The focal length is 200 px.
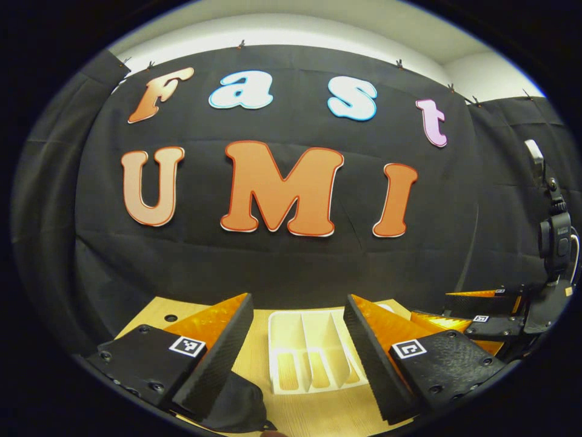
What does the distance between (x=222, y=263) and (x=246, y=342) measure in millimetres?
322

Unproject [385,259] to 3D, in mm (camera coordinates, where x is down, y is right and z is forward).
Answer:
(178, 364, 668)

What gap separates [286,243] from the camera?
63.4 centimetres

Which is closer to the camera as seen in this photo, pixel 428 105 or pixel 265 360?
pixel 265 360

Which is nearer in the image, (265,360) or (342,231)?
(265,360)

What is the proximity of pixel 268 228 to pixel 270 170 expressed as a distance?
0.667ft

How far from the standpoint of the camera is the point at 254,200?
58.6cm

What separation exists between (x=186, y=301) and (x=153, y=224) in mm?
396

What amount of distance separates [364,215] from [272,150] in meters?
0.387

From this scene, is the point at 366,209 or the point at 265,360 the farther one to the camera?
the point at 366,209

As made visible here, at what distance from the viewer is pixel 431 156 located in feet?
1.989

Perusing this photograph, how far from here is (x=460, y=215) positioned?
2.252 feet

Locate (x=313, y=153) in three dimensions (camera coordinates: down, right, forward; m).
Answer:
(-0.228, 0.068, 0.570)

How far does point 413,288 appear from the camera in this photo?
0.751 m

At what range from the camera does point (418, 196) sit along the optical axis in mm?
627

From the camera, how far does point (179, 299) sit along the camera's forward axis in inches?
26.37

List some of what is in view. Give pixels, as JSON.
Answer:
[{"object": "white bookshelf", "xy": [307, 355]}, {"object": "black schoolbag", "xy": [231, 406]}, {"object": "wooden worktop", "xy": [328, 410]}]

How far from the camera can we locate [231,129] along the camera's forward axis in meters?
0.526
